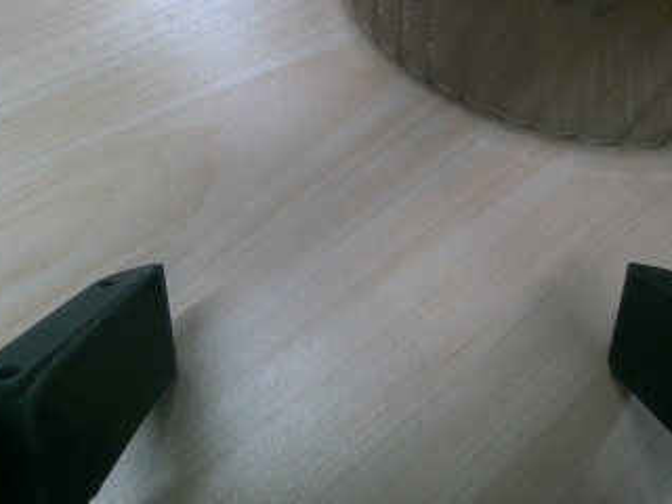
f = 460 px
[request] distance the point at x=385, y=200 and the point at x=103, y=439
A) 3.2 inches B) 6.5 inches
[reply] A
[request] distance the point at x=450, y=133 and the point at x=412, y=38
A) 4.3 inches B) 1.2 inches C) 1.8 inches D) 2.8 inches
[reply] B
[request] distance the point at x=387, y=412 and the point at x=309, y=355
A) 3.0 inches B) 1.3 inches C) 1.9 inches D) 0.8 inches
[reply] D
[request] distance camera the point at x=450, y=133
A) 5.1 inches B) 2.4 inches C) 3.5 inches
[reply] A
